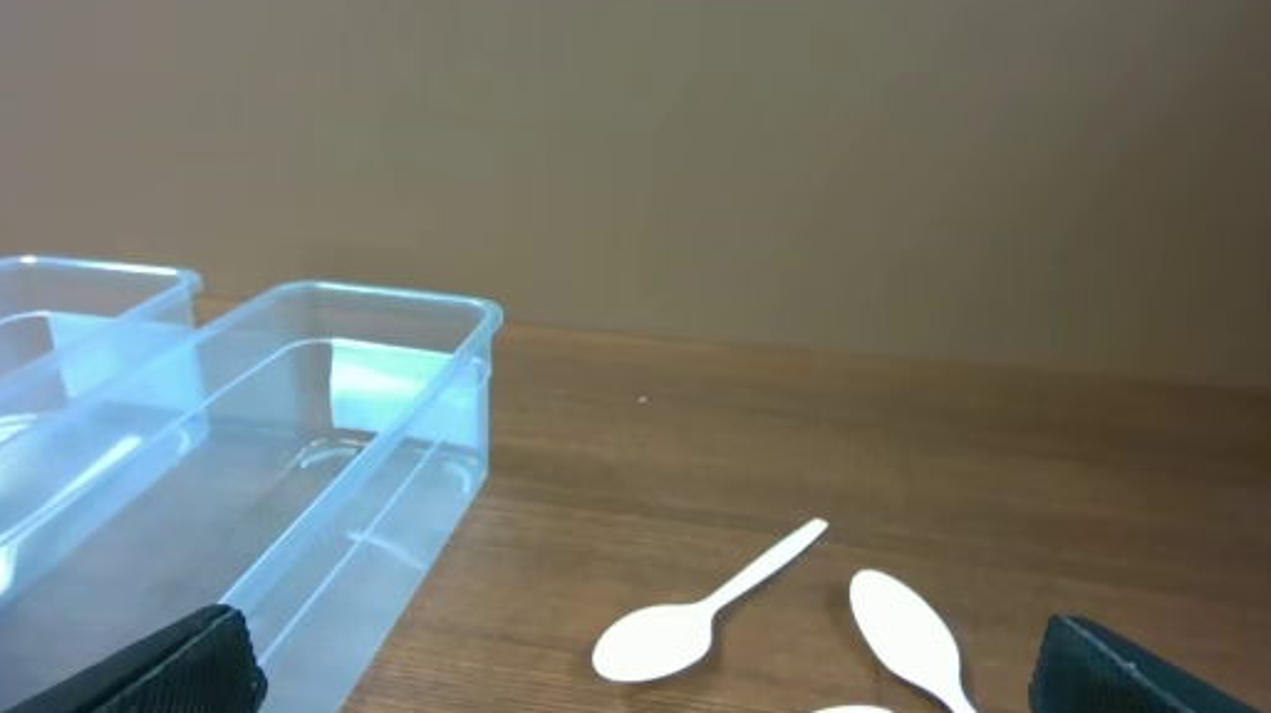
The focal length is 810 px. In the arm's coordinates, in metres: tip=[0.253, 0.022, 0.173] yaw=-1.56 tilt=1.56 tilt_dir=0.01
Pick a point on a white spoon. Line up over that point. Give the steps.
White spoon: at (655, 642)
Spot straight below the gripper: below the picture
Offset right in the picture ≈ 0.013 m
Offset up in the picture ≈ 0.183 m
Picture right, in the arm's axes = (cos(yaw), sin(yaw)) = (cos(-1.56), sin(-1.56)) = (0.011, -1.000)
Picture up, in the arm's axes = (-sin(yaw), cos(yaw)) = (1.000, 0.011)
Move = offset right × picture right + offset up × picture up = 0.013 × (0.011, -1.000) + 0.183 × (1.000, 0.011) = (0.183, -0.011) m
New position = tip + move = (0.253, 0.022) + (0.183, -0.011) = (0.436, 0.011) m
Length of the move = √(0.183² + (-0.011)²) = 0.183 m
Lined up before moving (within 0.02 m)? 0.183 ≥ 0.02, so no
